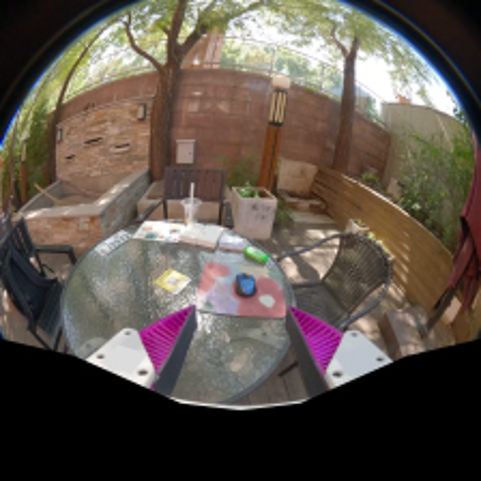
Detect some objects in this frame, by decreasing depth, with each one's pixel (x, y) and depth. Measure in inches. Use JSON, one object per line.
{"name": "gray electrical box", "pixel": [185, 149], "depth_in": 116.1}
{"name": "white planter", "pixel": [254, 217], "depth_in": 80.2}
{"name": "wooden lamp post", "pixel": [280, 84], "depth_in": 66.5}
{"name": "black patio chair", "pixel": [209, 183], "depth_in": 54.6}
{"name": "black patio chair", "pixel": [357, 280], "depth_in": 35.3}
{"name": "clear plastic cup", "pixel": [192, 205], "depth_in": 30.4}
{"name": "open book", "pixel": [151, 230], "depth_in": 29.9}
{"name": "open book", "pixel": [200, 235], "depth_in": 29.0}
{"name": "green object", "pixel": [260, 256], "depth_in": 27.0}
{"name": "yellow card", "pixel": [175, 282], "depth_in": 21.3}
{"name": "blue computer mouse", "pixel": [245, 284], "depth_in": 21.1}
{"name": "pink floral placemat", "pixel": [215, 293], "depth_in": 20.9}

